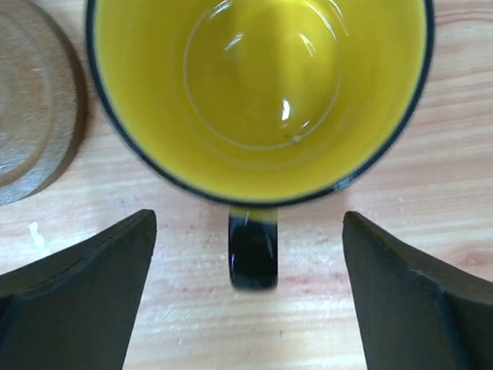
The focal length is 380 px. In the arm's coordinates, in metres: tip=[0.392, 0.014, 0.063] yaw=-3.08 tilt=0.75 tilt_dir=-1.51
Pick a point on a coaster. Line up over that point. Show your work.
Coaster: at (19, 77)
Where the gripper would land: (247, 220)
Offset right in the picture ≈ -0.109 m
Offset up in the picture ≈ 0.060 m
Picture right, in the arm's axes = (cos(yaw), sin(yaw)) = (cos(-3.08), sin(-3.08)) = (-0.998, -0.062)
Picture up, in the arm's axes = (-sin(yaw), cos(yaw)) = (0.062, -0.998)
Move = offset right * picture right + offset up * picture up = -0.109 * (-0.998, -0.062) + 0.060 * (0.062, -0.998) = (0.113, -0.053) m
Target = tip + move = (0.392, 0.014) + (0.113, -0.053) = (0.505, -0.039) m
Length of the move = sqrt(0.113^2 + (-0.053)^2) = 0.125 m
Lined up before the move (within 0.02 m)? 0.125 >= 0.02, so no
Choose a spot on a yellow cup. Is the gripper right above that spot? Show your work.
Yellow cup: at (259, 66)
Where the gripper would land: (247, 220)
Offset right in the picture ≈ 0.005 m
Offset up in the picture ≈ 0.065 m
Picture right, in the arm's axes = (cos(yaw), sin(yaw)) = (cos(-3.08), sin(-3.08)) = (-0.998, -0.062)
Picture up, in the arm's axes = (-sin(yaw), cos(yaw)) = (0.062, -0.998)
Move = offset right * picture right + offset up * picture up = 0.005 * (-0.998, -0.062) + 0.065 * (0.062, -0.998) = (-0.001, -0.065) m
Target = tip + move = (0.392, 0.014) + (-0.001, -0.065) = (0.391, -0.051) m
Length of the move = sqrt((-0.001)^2 + (-0.065)^2) = 0.065 m
Lined up (within 0.02 m)? 0.065 >= 0.02, so no
